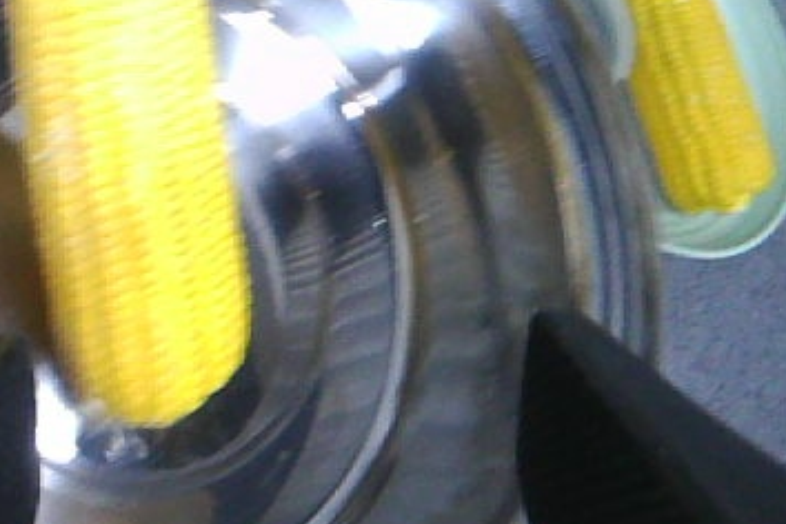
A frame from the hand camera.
The straight-line distance between the gripper tips and the corn at (707, 134) is 412 mm.
